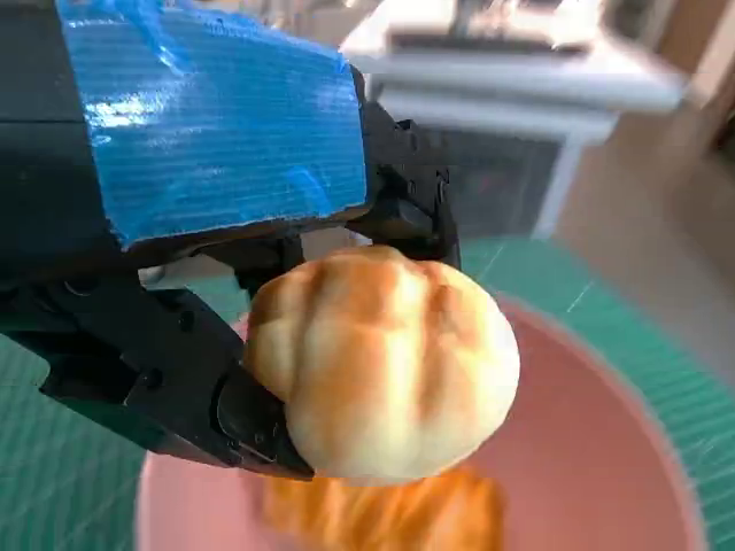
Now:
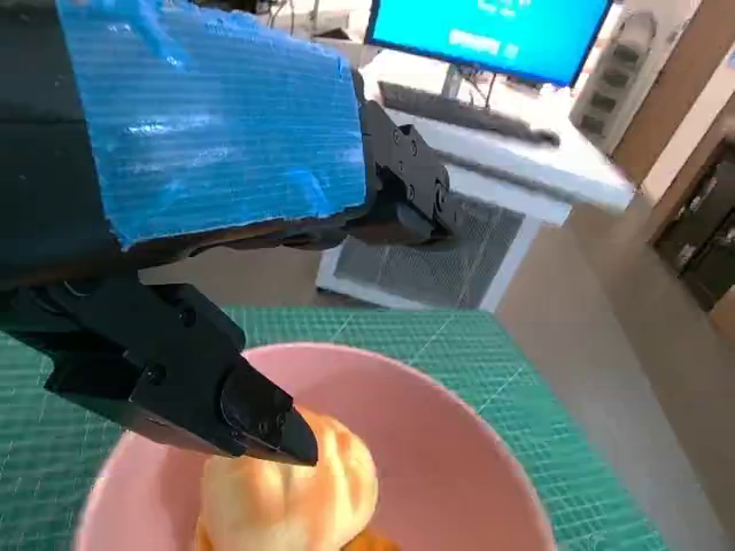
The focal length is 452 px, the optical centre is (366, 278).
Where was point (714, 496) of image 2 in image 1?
out of view
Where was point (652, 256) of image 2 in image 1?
[712, 162]
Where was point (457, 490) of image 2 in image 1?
[542, 413]
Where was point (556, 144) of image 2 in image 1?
[589, 51]
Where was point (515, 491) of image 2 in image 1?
[608, 402]
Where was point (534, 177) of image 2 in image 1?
[568, 93]
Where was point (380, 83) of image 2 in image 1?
[386, 28]
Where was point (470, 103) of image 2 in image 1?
[485, 30]
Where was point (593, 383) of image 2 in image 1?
[664, 305]
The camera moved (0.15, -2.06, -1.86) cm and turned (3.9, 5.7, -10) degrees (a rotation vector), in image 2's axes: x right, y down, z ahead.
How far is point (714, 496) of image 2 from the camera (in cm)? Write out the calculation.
In image 1: out of view, so can't triangulate
Estimated depth ≈ 130.3 cm
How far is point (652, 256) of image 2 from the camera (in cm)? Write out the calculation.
In image 1: (712, 162)
Lens distortion: small
Without the rotation = (712, 162) rotated by (-3.9, -5.7, 10) degrees = (653, 254)
Parallax in y = 254 − 256 = -2 px, too small to triangulate
Estimated depth ≈ 279.6 cm
